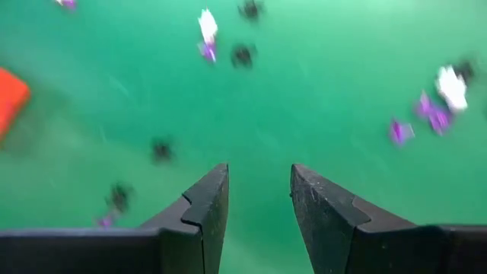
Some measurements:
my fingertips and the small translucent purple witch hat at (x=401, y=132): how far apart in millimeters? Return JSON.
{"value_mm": 193}

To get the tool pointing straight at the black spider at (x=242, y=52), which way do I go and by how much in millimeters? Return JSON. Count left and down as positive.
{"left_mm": 10, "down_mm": -45}

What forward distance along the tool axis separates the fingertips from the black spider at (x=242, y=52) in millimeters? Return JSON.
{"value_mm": 210}

